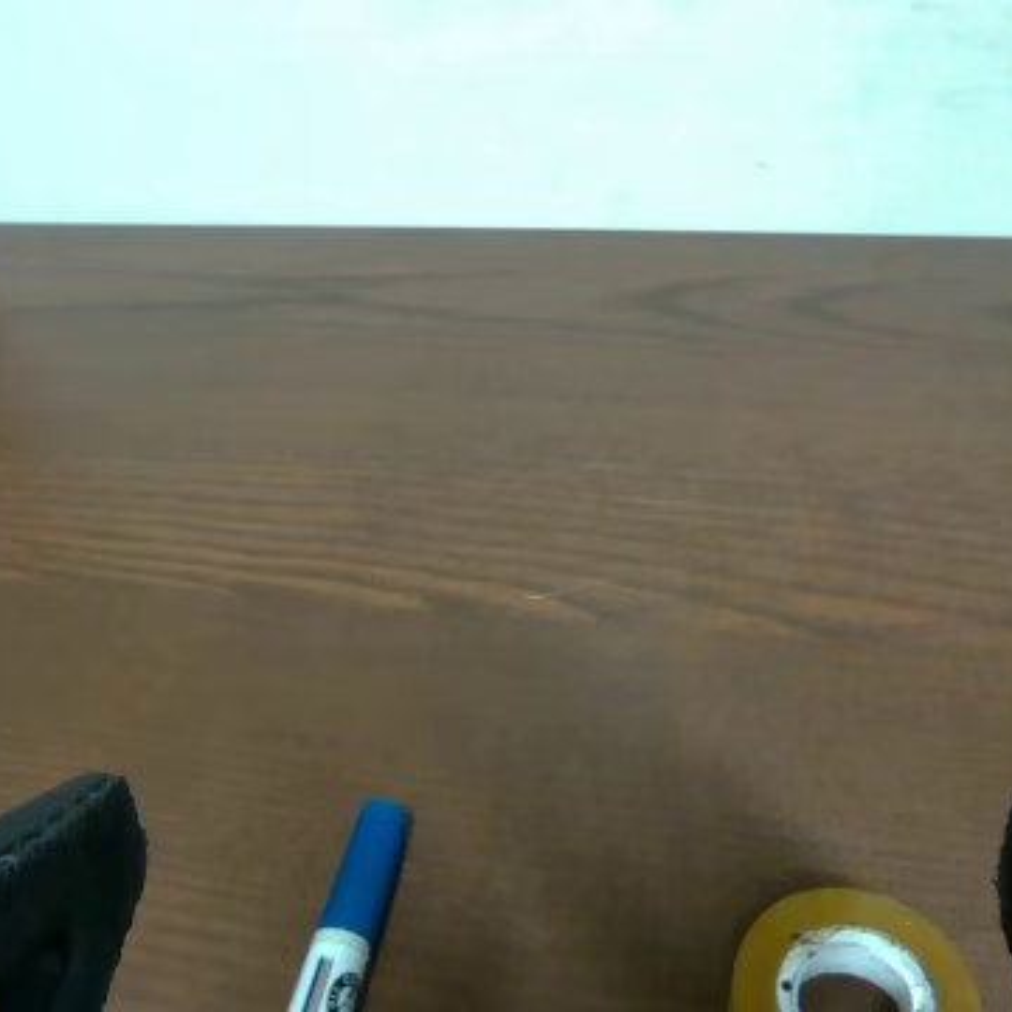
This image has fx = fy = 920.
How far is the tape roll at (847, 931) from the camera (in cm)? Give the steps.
Physical size ~ 5.0 cm
Opposite edges: (740, 950), (957, 950)
Size in the image = 957 - 740 = 217 px
Distance = focal length * physical size / size in the image = 920 * 5.0 / 217 = 21.2 cm
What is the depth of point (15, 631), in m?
0.333
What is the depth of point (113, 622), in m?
0.335
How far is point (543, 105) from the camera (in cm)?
54.2
